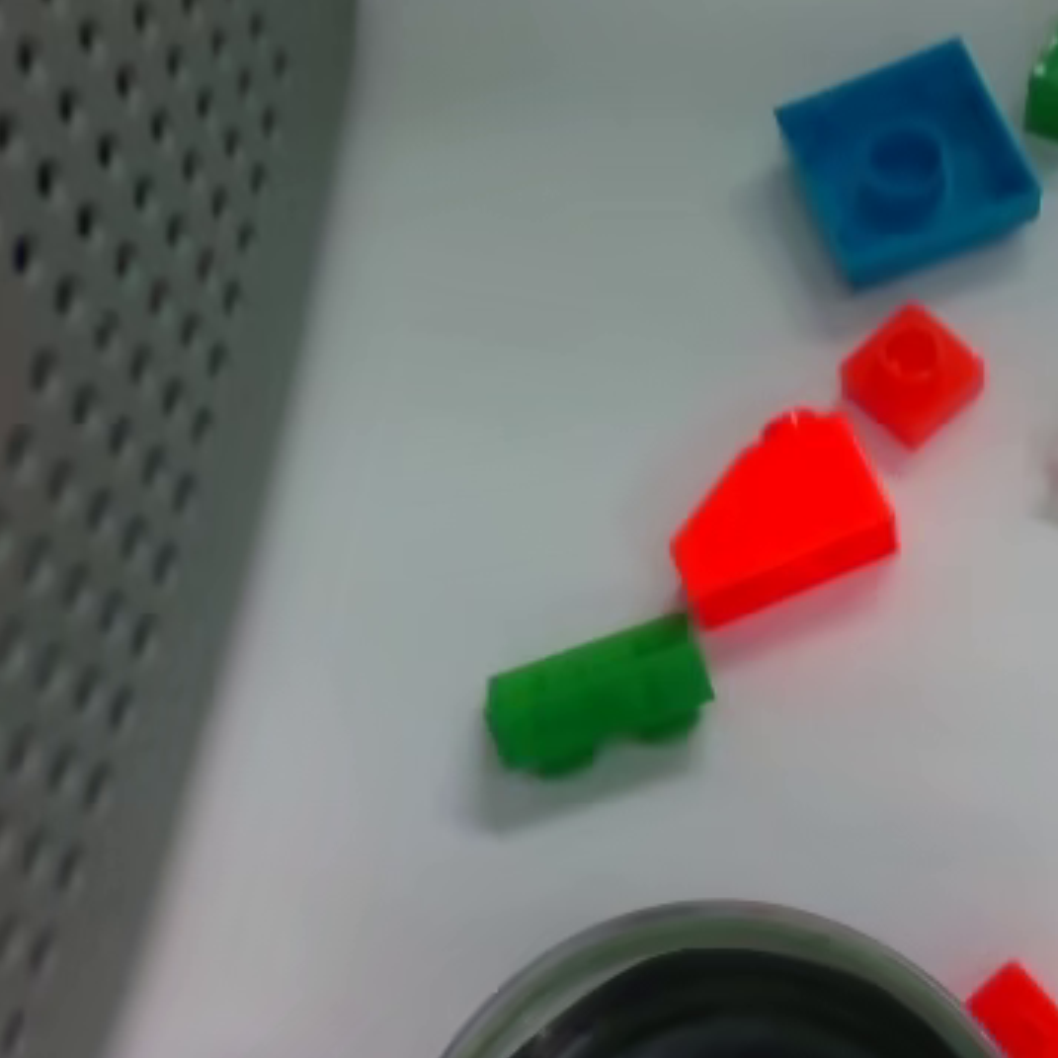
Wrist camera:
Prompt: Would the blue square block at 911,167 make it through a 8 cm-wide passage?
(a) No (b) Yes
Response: (b) Yes

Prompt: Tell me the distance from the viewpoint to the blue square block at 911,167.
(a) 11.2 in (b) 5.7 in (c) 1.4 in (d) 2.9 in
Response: (a) 11.2 in

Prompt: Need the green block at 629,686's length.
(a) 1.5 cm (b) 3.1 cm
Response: (b) 3.1 cm

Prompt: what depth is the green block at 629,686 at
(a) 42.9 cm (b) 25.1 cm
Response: (b) 25.1 cm

